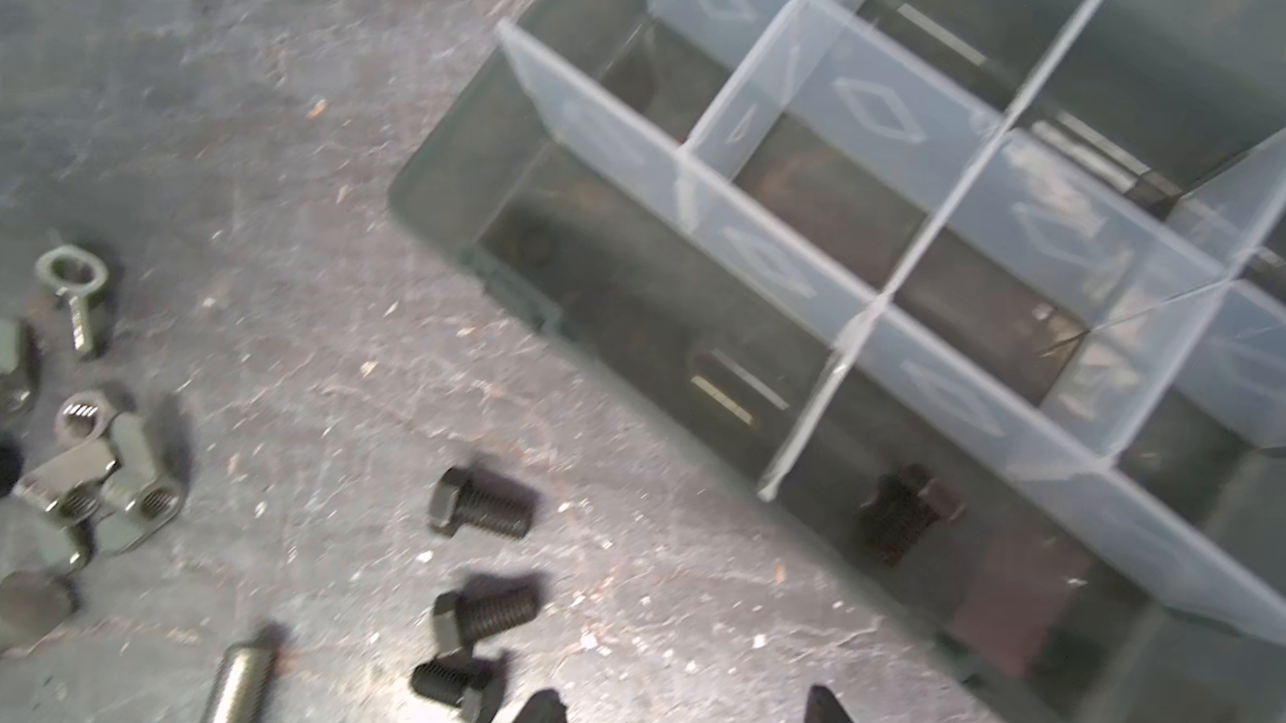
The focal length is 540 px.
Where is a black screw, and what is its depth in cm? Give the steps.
Location: (458, 506)
Endpoints: (434, 492), (520, 538)
Span in the image = sqrt((520 - 434)^2 + (538 - 492)^2) = 98 px
Physical span ≈ 3.4 cm
Depth = focal length * physical span / span in the image = 540 * 3.4 / 98 = 18.7 cm
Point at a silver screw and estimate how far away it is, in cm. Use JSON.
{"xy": [46, 603], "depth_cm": 21.3}
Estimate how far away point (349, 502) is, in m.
0.216
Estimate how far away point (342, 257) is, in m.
0.228
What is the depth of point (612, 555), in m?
0.208
